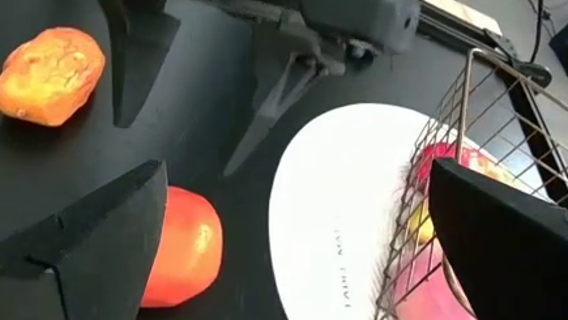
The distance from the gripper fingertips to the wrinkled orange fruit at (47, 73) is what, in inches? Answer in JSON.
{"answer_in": 9.7}
